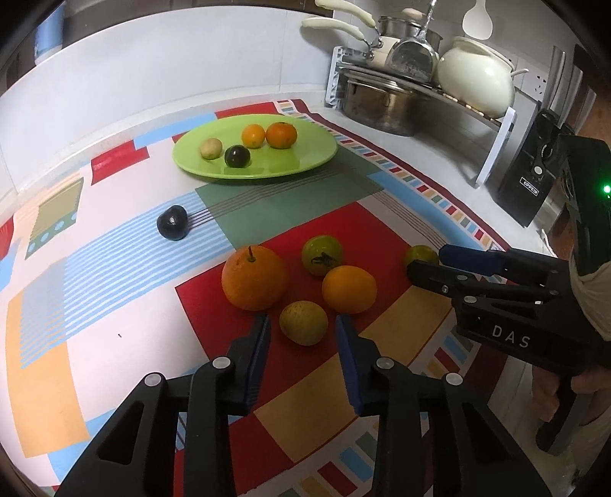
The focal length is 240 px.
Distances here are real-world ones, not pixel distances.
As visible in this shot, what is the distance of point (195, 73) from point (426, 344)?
1.640 ft

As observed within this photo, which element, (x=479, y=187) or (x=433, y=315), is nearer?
(x=433, y=315)

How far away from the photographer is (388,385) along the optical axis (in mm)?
64

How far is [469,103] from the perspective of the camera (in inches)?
9.94

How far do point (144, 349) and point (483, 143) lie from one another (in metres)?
0.69

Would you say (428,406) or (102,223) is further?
(102,223)

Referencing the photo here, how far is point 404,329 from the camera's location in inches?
5.84

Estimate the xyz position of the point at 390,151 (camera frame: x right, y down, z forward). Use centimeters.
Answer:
(14.8, -18.1, 34.7)

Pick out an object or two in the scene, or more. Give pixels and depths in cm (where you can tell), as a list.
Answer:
- green persimmon (322, 255): 15.4 cm
- green plate (306, 161): 25.8 cm
- yellowish pear (303, 323): 12.4 cm
- dish rack (453, 101): 26.4 cm
- dark fruit (173, 228): 16.6 cm
- black box (527, 184)

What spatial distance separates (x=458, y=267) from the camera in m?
0.17

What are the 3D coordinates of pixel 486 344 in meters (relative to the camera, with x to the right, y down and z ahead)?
(0.085, 0.039, 0.079)

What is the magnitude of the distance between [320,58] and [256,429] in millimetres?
635

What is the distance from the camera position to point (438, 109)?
44.1cm

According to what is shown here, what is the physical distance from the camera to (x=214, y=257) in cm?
17.2

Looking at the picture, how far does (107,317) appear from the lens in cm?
12.5

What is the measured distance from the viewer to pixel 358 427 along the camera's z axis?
0.10 meters

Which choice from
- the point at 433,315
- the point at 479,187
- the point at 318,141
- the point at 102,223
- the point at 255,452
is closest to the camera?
the point at 255,452

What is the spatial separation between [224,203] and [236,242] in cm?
5.5
